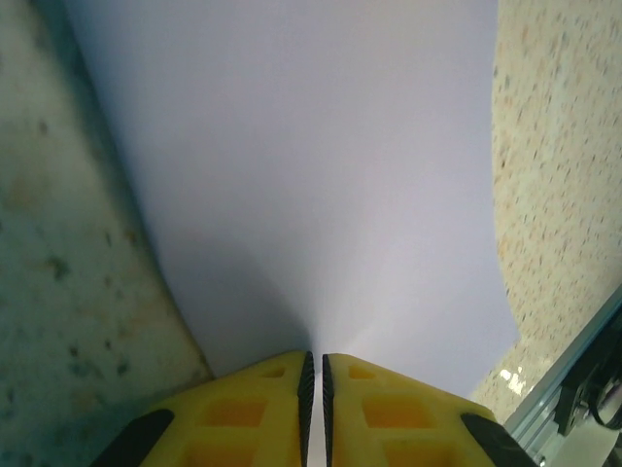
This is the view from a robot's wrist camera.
Measured from the camera, the farther of the point at [353, 396] and the point at [549, 72] is the point at [549, 72].
The camera sees the point at [461, 32] at a depth of 3 inches.
By my estimate, the point at [201, 398] is 3 inches from the camera.
The actual distance between the point at [461, 32] and the point at [606, 202] is close to 7 inches.
distance from the point at [353, 396] to the point at [582, 410] is roughly 13 inches
